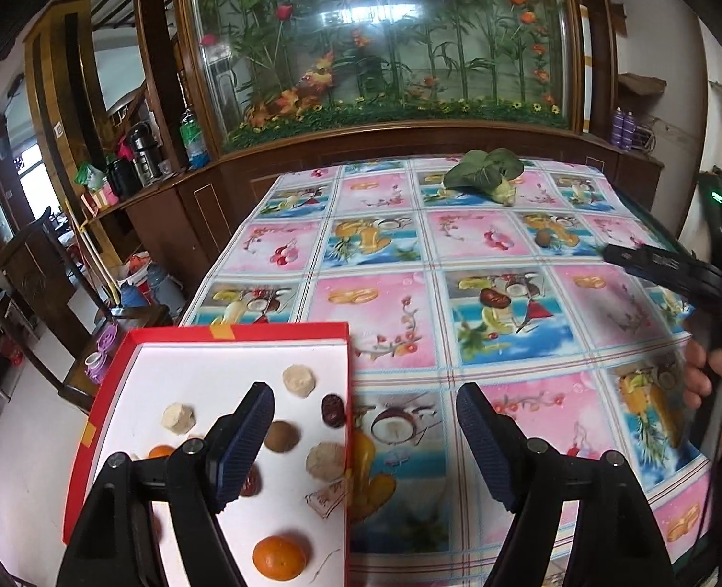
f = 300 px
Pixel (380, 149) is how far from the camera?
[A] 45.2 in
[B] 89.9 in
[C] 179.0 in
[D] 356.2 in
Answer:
[A]
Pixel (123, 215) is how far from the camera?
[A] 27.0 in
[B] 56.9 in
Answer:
[B]
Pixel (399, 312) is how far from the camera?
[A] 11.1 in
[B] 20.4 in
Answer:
[A]
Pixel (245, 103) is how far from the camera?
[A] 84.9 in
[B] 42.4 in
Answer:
[B]
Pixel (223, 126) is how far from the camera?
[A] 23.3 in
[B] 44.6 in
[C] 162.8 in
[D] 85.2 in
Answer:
[B]
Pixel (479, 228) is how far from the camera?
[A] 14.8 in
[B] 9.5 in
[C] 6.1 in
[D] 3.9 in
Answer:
[A]
